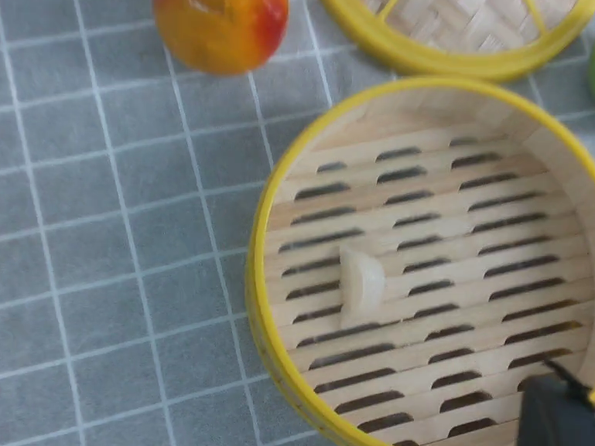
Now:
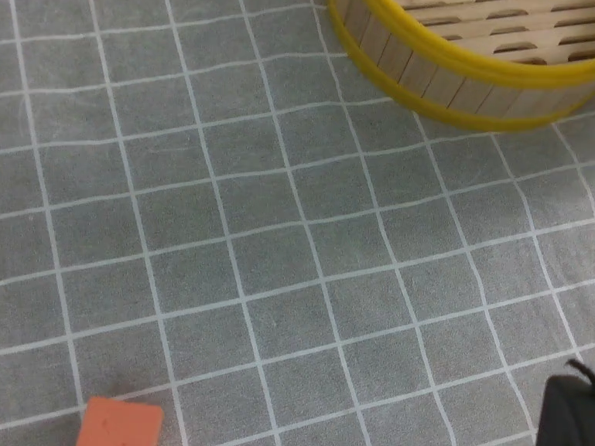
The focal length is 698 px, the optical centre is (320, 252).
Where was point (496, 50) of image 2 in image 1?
[434, 384]
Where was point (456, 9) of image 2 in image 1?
[392, 331]
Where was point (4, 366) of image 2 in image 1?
out of view
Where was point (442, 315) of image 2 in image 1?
out of view
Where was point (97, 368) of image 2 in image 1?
out of view
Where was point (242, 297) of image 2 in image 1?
out of view
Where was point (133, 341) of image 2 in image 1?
out of view
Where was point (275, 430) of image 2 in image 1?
out of view
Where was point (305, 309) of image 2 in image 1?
out of view
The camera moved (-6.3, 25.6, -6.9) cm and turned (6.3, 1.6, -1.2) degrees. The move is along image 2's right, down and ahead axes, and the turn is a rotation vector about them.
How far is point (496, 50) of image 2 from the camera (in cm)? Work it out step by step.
Same point in image 1: (434, 384)
Lens distortion: small
Without the rotation = (434, 384) rotated by (-6.3, -1.6, 1.2) degrees = (413, 467)
Parallax in y = 467 - 50 = 417 px
Pixels from centre = 467 - 252 = 215 px
Depth = (focal length * move down - pixels from centre * move ahead) / parallax = (698 * 25.6 - 215 * (-6.9)) / 417 = (17868.8 - (-1483.5)) / 417 = 19352.3 / 417 = 46.4 cm
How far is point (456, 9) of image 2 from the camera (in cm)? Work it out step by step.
Same point in image 1: (392, 331)
Lens distortion: small
Without the rotation = (392, 331) rotated by (-6.3, -1.6, 1.2) degrees = (371, 411)
Parallax in y = 411 - 9 = 402 px
Pixels from centre = 411 - 252 = 159 px
Depth = (focal length * move down - pixels from centre * move ahead) / parallax = (698 * 25.6 - 159 * (-6.9)) / 402 = (17868.8 - (-1097.1)) / 402 = 18965.9 / 402 = 47.2 cm
